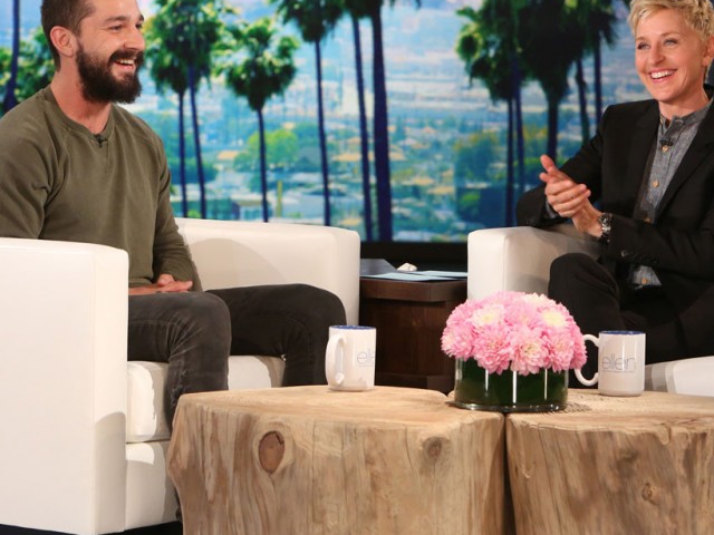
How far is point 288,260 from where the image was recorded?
6.79 metres

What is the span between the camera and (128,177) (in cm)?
622

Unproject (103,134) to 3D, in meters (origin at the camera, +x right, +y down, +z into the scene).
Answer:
(-0.57, -0.30, 6.21)

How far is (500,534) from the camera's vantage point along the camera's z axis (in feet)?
14.9

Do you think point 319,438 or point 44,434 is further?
point 44,434

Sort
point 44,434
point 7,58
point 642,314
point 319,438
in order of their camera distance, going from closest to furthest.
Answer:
1. point 319,438
2. point 44,434
3. point 642,314
4. point 7,58

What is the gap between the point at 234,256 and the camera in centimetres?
688

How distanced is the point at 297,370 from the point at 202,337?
2.28 feet

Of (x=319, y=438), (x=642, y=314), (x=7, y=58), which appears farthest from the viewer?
(x=7, y=58)

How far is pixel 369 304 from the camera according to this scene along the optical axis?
699 cm

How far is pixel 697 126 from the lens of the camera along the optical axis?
660 cm

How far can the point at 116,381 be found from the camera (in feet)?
16.9

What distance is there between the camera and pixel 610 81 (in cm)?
1453

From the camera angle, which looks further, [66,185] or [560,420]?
[66,185]

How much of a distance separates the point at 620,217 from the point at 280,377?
2.84ft

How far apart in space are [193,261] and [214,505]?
240 centimetres

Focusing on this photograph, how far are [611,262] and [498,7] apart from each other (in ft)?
26.0

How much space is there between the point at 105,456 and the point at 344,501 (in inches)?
36.9

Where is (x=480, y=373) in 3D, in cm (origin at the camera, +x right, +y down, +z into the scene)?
(20, 17, 452)

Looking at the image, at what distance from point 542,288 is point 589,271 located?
0.48 m

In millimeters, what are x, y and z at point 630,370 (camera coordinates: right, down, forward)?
(480, 181, 4831)

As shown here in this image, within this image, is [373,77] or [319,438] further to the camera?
[373,77]

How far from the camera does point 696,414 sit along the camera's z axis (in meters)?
4.47
